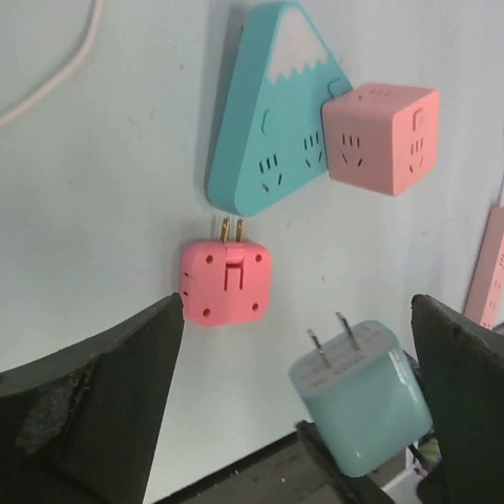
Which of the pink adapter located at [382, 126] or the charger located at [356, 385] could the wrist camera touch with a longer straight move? the pink adapter
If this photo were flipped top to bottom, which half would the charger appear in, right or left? right
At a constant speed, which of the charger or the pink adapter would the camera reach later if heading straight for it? the pink adapter
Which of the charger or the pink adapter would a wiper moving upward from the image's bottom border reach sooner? the charger
